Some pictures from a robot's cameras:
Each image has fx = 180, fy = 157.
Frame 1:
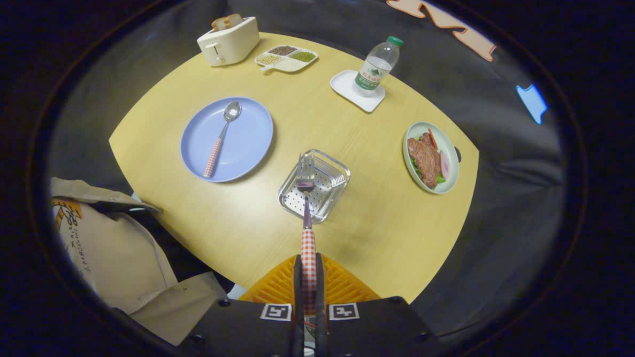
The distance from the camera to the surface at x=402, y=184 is 37.9 cm.
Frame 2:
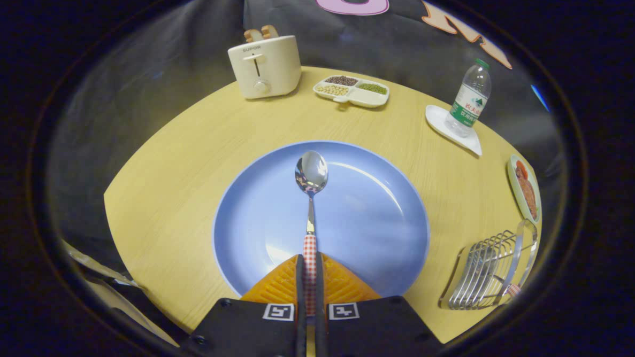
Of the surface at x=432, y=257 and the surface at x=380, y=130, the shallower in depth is the surface at x=432, y=257.
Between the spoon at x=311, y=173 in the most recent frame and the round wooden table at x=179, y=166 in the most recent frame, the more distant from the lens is the round wooden table.
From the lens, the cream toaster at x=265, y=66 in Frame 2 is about 27.0 cm away.
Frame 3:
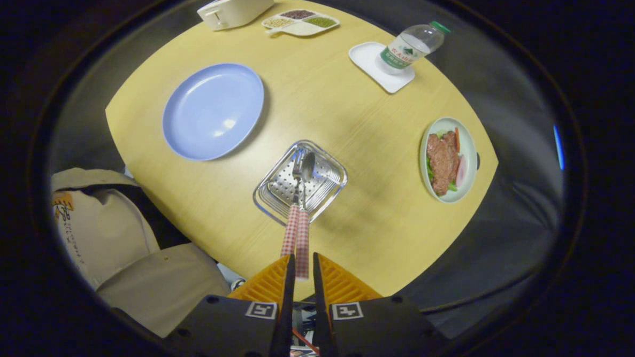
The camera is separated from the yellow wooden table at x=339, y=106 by 29.5 cm.
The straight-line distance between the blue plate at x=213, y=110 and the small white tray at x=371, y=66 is 33.4 cm.
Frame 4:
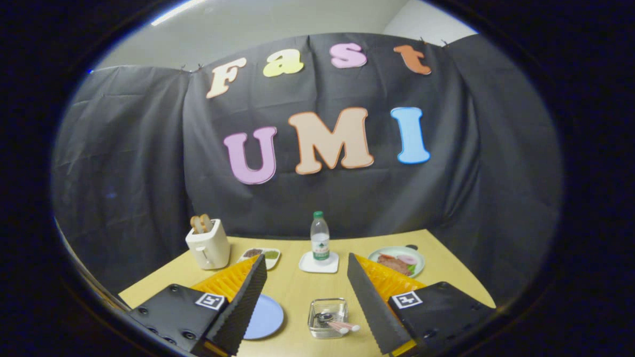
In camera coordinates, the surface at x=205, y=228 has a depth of 56.8 cm.
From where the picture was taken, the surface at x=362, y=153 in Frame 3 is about 31.0 cm away.
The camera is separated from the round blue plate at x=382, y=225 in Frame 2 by 16.5 cm.
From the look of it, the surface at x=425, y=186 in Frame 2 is 20.6 cm from the camera.
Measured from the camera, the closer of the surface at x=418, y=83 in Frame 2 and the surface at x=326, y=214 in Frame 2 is the surface at x=326, y=214 in Frame 2.
